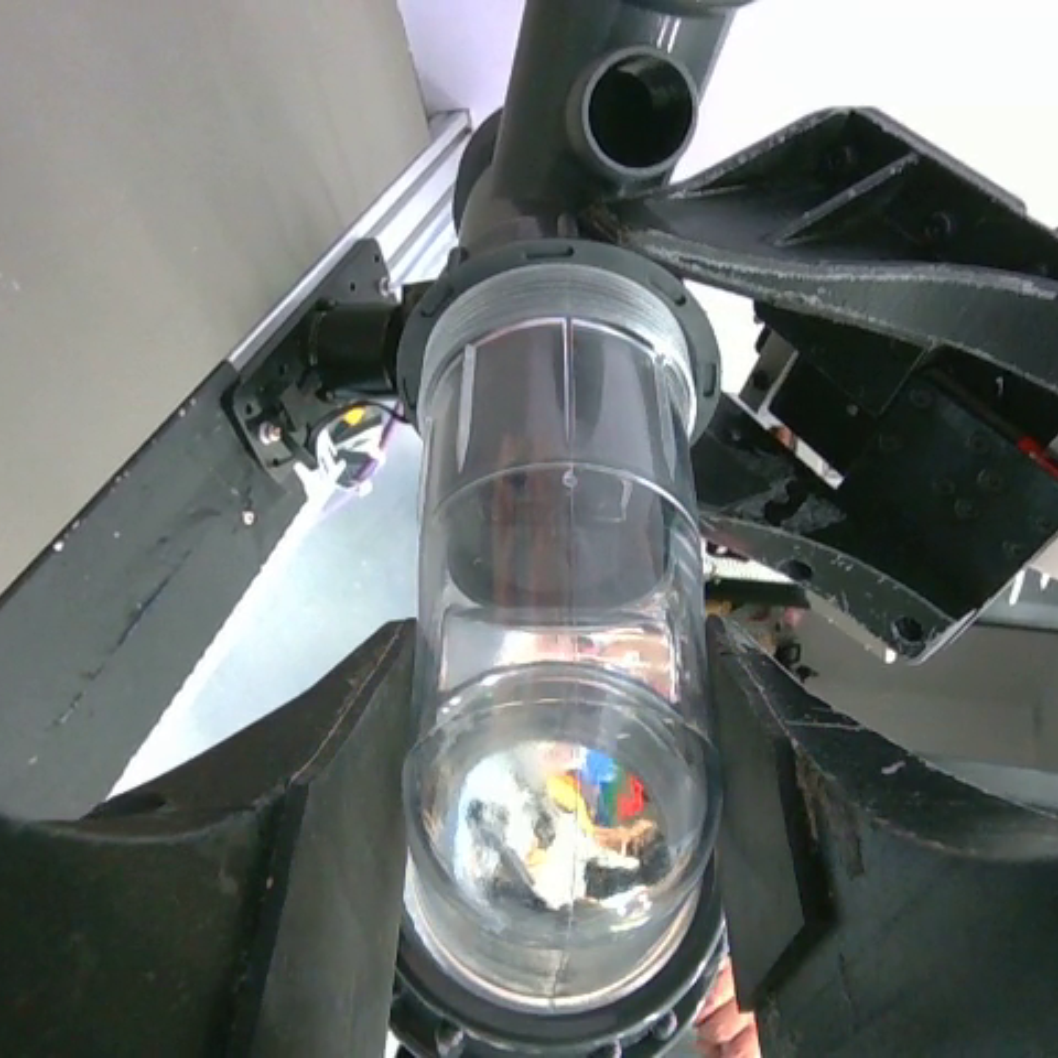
the translucent tube at pixel x=558, y=770 span ... 121 millimetres
the translucent tube at pixel x=558, y=770 breadth ... 42 millimetres
